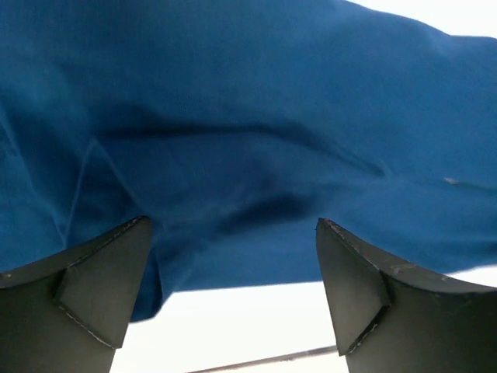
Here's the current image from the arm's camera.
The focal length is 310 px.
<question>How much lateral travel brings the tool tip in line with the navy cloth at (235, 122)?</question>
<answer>right: 0.2 cm</answer>
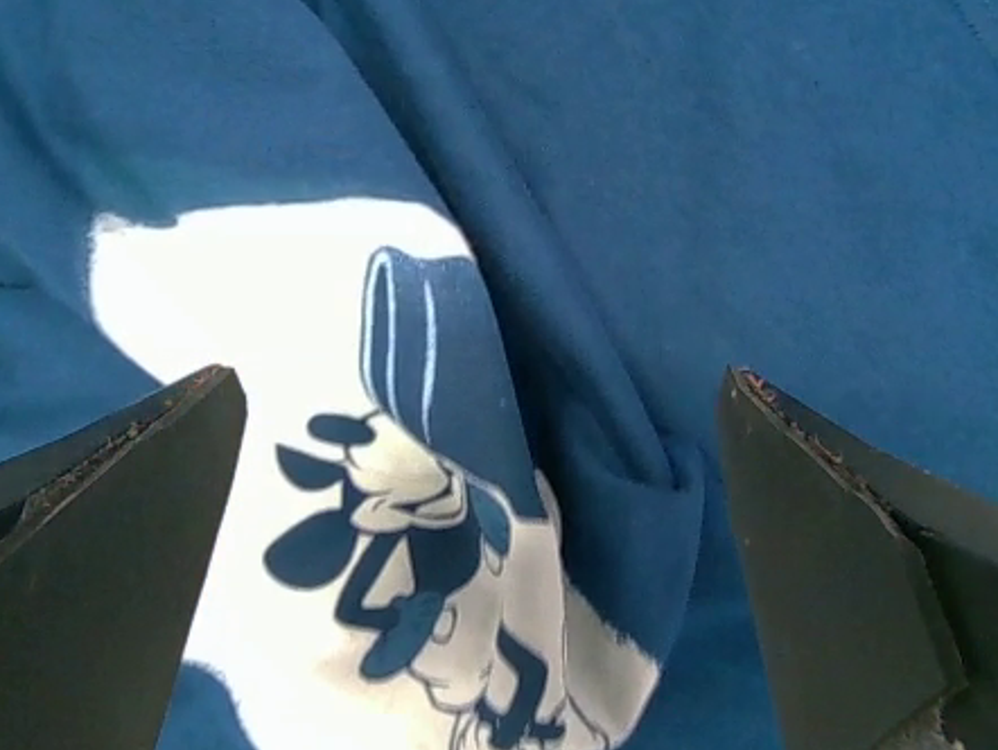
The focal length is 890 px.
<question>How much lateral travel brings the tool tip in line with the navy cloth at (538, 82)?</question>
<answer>right: 1.2 cm</answer>
